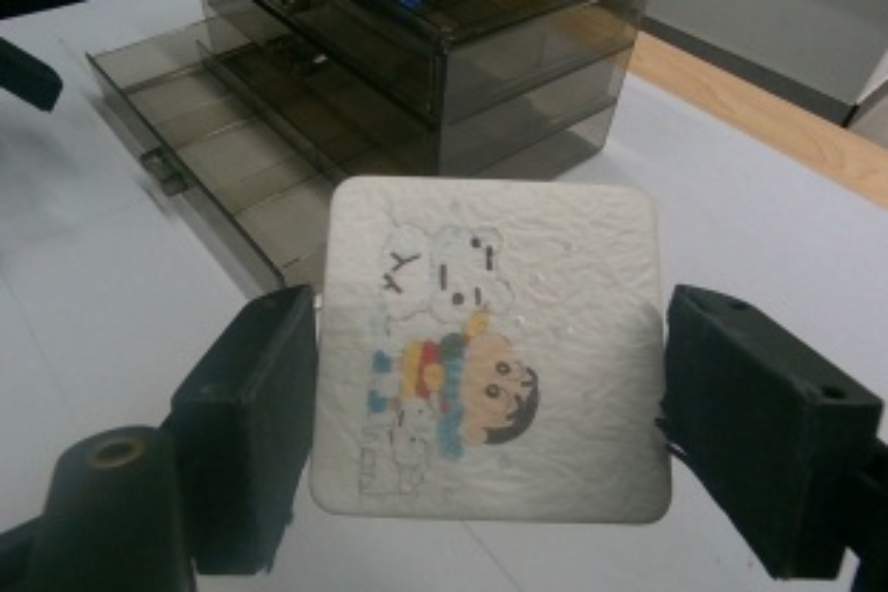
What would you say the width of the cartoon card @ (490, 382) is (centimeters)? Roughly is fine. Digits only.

5

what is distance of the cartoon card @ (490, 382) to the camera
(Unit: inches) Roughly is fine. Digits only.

4

